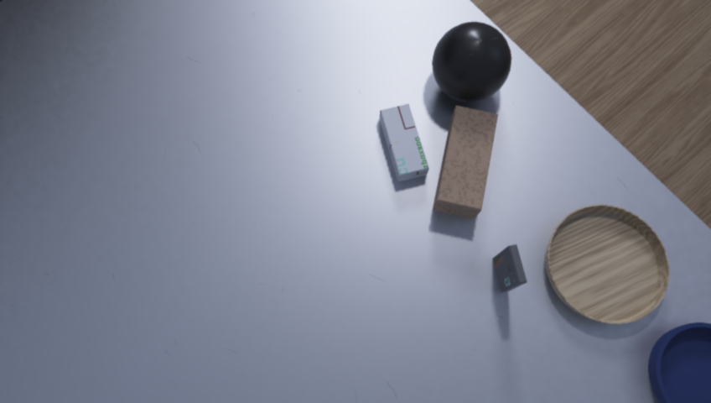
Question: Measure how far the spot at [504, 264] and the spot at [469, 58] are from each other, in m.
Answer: 0.170 m

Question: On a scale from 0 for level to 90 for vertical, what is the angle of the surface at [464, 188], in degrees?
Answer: 0 degrees

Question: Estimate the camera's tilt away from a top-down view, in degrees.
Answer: 17 degrees

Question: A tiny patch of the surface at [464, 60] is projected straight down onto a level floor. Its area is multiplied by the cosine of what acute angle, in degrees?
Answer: 35 degrees

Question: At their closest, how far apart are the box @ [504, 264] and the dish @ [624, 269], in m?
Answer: 0.033 m

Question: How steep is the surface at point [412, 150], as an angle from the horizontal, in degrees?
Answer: 0 degrees

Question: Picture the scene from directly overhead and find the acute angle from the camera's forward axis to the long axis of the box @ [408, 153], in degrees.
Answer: 15 degrees

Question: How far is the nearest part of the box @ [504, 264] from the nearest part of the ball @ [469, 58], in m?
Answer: 0.134 m

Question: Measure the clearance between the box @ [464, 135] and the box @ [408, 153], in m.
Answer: 0.011 m

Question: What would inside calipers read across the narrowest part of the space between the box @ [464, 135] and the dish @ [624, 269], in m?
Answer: 0.063 m

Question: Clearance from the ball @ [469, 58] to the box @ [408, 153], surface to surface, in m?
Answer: 0.031 m

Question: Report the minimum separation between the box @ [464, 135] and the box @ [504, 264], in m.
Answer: 0.037 m

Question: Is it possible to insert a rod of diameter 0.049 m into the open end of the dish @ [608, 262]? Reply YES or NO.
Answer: YES

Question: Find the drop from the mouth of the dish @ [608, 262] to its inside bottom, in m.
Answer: 0.012 m

